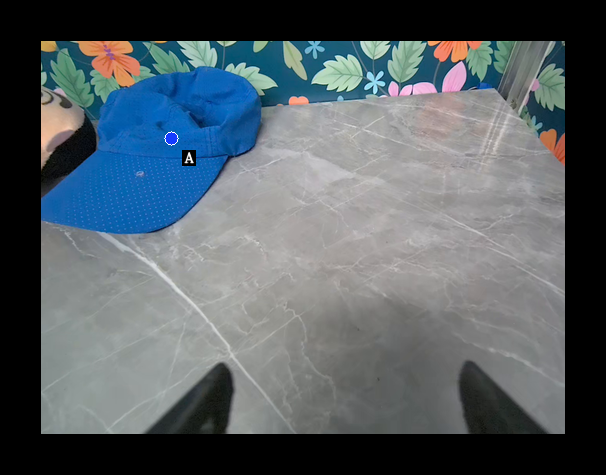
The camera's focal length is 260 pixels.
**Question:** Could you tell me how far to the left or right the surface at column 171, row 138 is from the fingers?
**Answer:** Lining my fingers up with the surface at column 171, row 138 takes a sideways move of 6.8 in to the left.

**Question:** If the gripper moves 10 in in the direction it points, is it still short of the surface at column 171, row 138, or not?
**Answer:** No.

